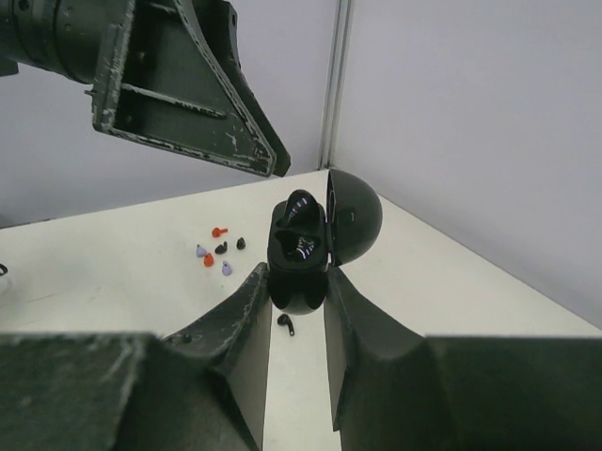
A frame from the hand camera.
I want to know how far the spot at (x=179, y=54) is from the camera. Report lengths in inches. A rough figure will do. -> 7 in.
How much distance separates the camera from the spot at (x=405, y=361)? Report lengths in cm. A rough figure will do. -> 4 cm.
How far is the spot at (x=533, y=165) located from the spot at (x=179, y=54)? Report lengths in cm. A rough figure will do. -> 57 cm.
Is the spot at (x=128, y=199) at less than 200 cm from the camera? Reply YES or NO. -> YES.
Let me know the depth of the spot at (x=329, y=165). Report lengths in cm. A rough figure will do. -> 100 cm.
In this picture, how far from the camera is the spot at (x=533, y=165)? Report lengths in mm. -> 564 mm.
